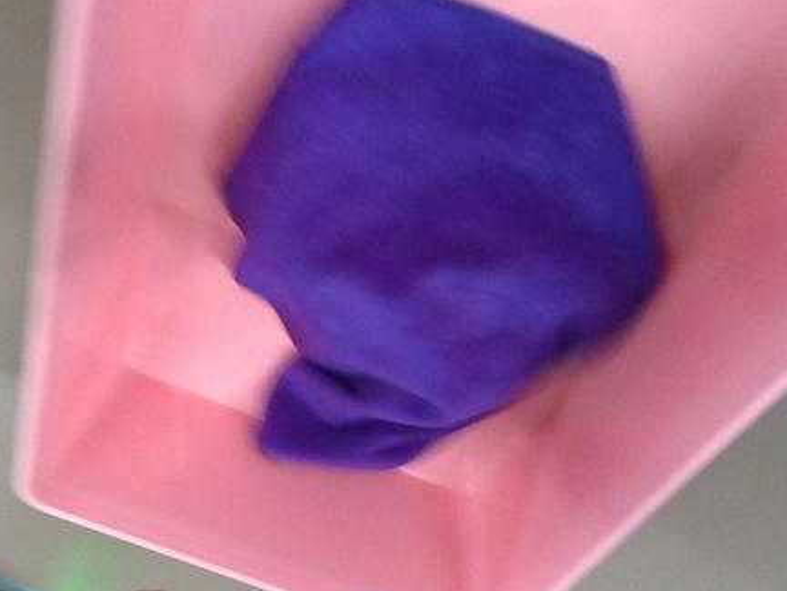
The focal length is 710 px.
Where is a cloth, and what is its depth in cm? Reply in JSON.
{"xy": [438, 196], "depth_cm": 28.3}
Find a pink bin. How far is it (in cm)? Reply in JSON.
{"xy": [746, 44], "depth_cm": 25.0}
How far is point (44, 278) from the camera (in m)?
0.25
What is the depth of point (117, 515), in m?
0.34
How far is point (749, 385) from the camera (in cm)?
22.8
